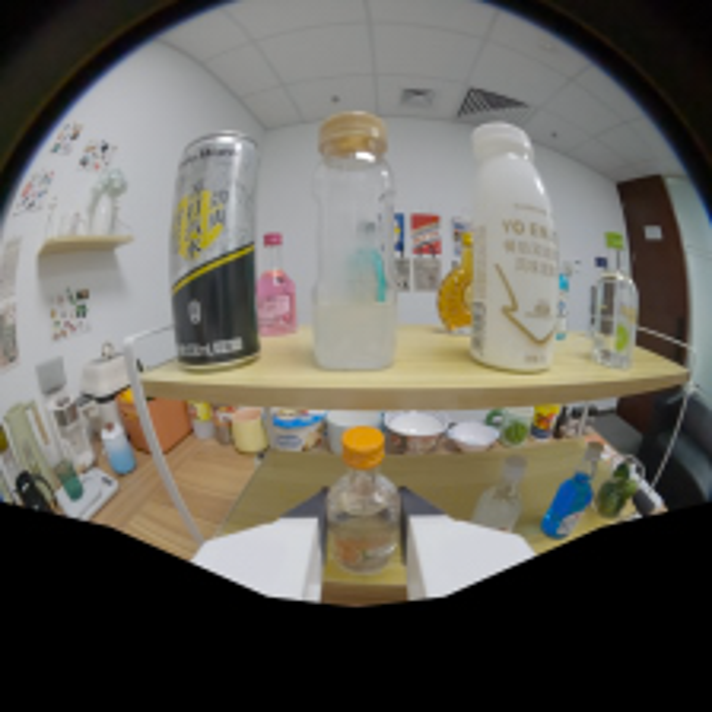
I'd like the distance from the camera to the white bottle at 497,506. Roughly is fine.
The depth is 16 cm.
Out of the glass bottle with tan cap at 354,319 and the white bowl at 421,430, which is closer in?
Looks like the glass bottle with tan cap.
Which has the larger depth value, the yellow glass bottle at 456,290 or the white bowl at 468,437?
I think the white bowl.
